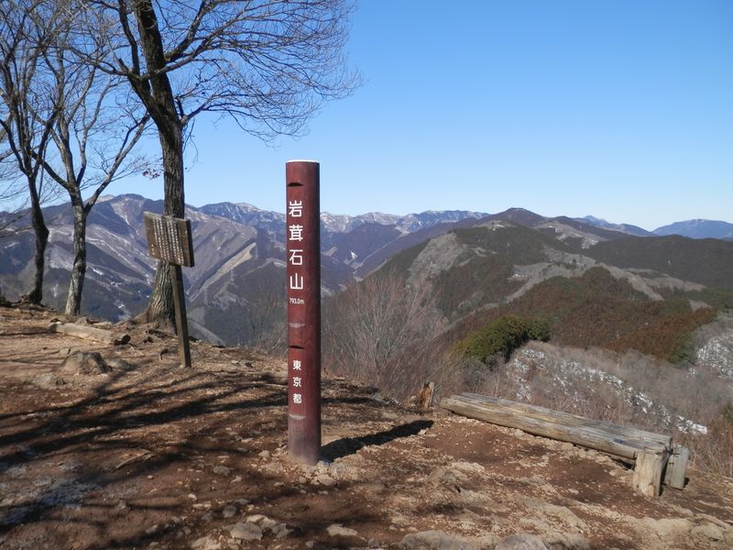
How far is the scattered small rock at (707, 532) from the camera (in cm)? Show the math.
Opposite edges: (693, 528), (724, 538)
True size ~ 17.6 cm
Size in the image = sqrt((724 - 693)**2 + (538 - 528)**2) = 33 px
Focal length ~ 570 px
Depth = focal length * true size / size in the image = 570 * 17.6 / 33 = 304.0 cm
